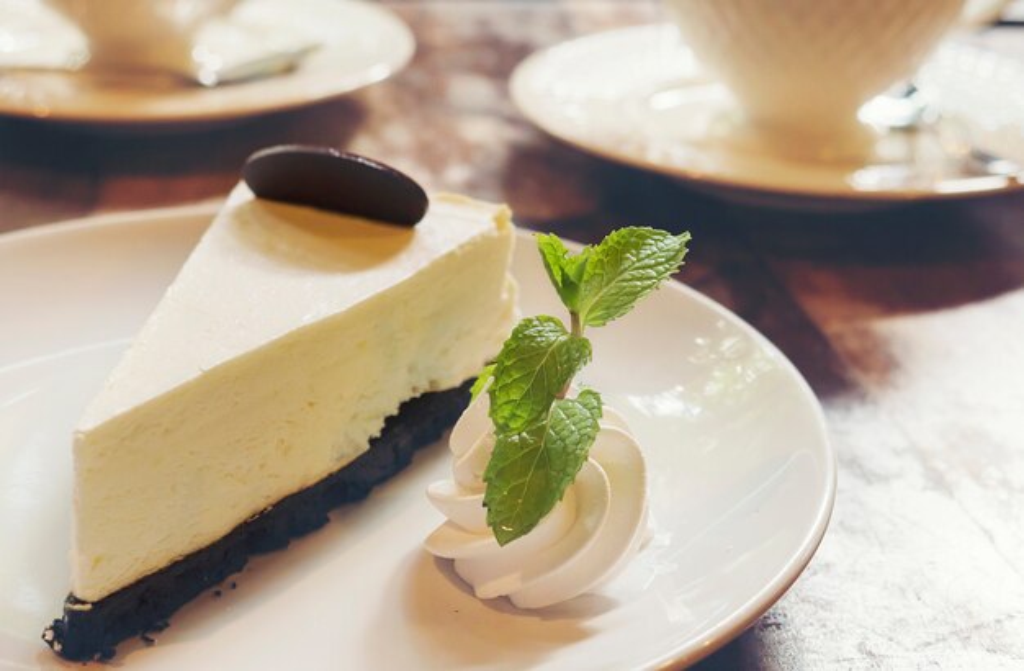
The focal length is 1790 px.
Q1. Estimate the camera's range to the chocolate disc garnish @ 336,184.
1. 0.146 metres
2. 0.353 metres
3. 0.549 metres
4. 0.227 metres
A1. 2

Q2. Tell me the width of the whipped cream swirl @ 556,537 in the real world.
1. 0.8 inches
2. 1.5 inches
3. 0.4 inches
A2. 2

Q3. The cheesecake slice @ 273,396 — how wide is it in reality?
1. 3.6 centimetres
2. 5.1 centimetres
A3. 2

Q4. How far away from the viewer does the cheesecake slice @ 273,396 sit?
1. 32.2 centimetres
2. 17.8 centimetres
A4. 1

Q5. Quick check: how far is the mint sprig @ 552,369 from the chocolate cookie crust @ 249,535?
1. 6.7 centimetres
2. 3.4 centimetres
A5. 1

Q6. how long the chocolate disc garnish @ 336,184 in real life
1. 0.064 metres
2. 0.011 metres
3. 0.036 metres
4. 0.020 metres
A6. 3

